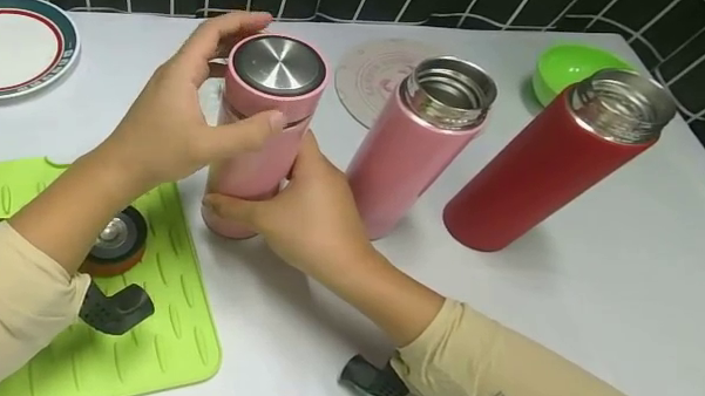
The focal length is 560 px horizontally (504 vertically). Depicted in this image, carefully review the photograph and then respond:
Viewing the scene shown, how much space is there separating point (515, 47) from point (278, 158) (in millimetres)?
441

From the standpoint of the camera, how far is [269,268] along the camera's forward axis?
0.51 m

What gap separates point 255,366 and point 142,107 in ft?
0.82

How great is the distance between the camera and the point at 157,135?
31.3 centimetres

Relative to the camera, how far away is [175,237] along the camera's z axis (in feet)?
1.60

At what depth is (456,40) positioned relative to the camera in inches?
28.84

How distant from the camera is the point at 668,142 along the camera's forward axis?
739 millimetres

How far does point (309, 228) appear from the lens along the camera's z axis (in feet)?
1.34

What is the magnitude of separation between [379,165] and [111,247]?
0.747ft

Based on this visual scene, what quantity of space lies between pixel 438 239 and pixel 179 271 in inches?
9.65

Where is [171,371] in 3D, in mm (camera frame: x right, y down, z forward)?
(-138, 149, 432)

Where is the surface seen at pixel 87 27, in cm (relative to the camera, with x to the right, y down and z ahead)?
(-30.1, -21.8, 58.2)

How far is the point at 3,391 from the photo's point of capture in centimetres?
38.4

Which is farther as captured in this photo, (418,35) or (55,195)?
(418,35)

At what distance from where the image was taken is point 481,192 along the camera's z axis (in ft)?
1.77

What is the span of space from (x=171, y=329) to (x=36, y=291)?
0.522ft

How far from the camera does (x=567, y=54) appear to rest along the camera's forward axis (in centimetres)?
66.9

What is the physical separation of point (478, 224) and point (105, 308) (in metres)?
0.34

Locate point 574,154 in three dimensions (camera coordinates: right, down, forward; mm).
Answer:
(152, -37, 455)
